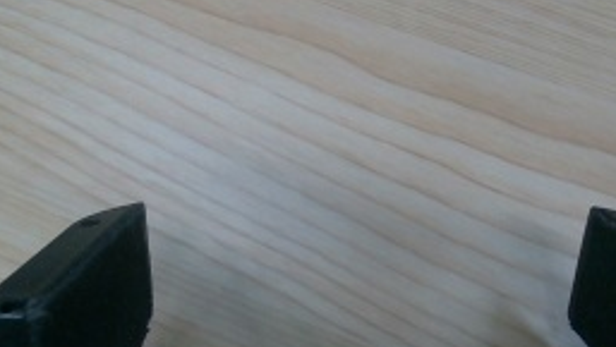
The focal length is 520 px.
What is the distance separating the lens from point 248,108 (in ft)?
0.45

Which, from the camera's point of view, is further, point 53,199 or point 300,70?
point 300,70

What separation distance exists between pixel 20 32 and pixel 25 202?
0.06 meters

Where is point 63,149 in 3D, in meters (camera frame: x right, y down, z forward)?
(-0.060, -0.006, 0.129)

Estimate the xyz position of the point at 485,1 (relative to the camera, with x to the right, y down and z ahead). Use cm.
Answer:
(5.3, -5.2, 16.0)

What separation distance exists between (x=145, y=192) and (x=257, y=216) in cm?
2.8

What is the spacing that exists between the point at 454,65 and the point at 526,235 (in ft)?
0.17

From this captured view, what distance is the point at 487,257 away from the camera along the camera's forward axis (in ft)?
0.38

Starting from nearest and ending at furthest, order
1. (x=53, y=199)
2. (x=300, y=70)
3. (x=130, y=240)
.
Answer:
(x=130, y=240) < (x=53, y=199) < (x=300, y=70)

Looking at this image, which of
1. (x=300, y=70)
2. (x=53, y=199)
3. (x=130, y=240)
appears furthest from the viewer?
(x=300, y=70)

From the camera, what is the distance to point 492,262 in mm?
114

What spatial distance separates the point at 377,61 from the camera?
14.6 centimetres

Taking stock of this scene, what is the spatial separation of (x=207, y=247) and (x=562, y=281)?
7.8 centimetres

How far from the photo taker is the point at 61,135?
0.13m

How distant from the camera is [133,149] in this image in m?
0.13

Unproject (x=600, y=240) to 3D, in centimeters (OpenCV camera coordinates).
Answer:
(4.8, 1.1, 8.4)

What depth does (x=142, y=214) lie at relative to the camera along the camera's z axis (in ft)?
0.29

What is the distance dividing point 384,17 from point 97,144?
0.287ft

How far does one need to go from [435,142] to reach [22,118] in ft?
0.34

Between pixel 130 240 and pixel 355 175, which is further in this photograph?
pixel 355 175

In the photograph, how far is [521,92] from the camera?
0.14m

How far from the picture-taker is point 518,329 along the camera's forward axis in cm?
10.6
